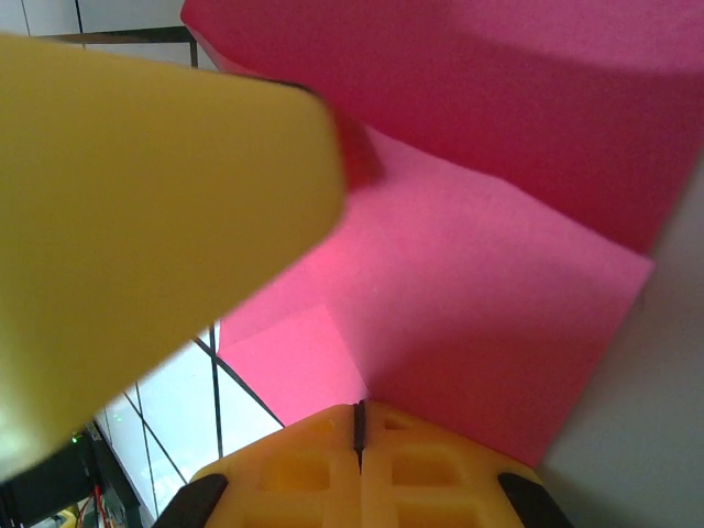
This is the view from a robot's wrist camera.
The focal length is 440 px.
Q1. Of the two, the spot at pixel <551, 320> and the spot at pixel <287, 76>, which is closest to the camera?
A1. The spot at pixel <551, 320>

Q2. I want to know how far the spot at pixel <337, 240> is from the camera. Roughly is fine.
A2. Roughly 3 inches

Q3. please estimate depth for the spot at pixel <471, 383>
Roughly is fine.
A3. Roughly 3 inches

